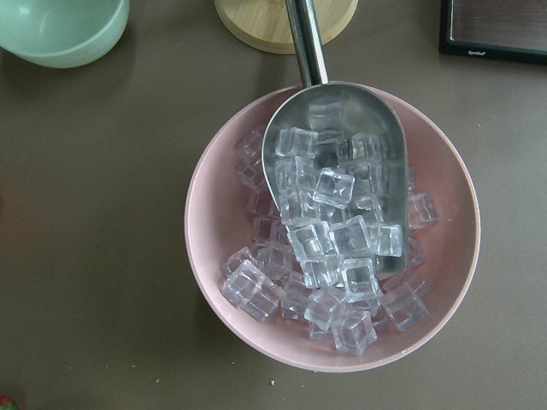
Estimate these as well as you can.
Which is farther from the spot the photo was taken from, point column 477, row 137 or point column 411, row 218?
A. point column 411, row 218 B. point column 477, row 137
-> B
Please report the distance between the lens and point column 274, row 398.
A. 505 millimeters B. 332 millimeters C. 768 millimeters D. 1168 millimeters
-> B
Point column 379, row 375 or point column 293, row 148: which one is nearer the camera?
A. point column 379, row 375 B. point column 293, row 148
-> B
I'd like the distance from the camera to point column 4, row 230.
A. 365 millimeters B. 246 millimeters
-> A
What's the distance from my viewpoint to point column 118, row 235?
A. 225 millimeters B. 363 millimeters C. 585 millimeters
-> B
